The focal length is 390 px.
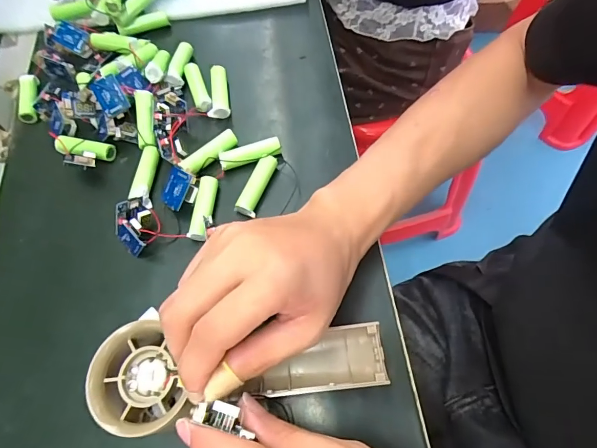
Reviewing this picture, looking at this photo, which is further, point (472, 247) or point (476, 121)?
point (472, 247)

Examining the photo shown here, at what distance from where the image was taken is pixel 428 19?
0.527m

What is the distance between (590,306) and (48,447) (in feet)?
1.259

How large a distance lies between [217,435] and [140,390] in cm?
6.2

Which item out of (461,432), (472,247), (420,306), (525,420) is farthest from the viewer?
(472,247)

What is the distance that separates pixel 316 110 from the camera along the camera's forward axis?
1.148ft

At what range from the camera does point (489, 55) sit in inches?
12.09

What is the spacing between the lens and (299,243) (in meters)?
0.194

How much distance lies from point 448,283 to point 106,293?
0.337 metres

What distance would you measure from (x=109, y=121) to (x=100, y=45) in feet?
0.350

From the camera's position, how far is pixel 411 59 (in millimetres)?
573

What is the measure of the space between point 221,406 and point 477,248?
54.2 centimetres

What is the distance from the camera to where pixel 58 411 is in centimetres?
25.3

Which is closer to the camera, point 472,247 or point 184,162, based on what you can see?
point 184,162

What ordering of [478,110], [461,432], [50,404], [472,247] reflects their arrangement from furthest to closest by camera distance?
[472,247]
[461,432]
[478,110]
[50,404]

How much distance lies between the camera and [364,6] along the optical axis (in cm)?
54.9

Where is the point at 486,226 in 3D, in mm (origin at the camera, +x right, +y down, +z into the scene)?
(289, 4, 598)

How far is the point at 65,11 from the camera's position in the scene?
1.323 ft

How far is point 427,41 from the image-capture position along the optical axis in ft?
1.792

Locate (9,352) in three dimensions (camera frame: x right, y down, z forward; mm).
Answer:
(-202, 90, 273)

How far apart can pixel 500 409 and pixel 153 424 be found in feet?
1.024

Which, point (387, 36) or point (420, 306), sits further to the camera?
point (387, 36)

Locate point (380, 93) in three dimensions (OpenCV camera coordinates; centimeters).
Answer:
(13.3, -21.1, 62.8)
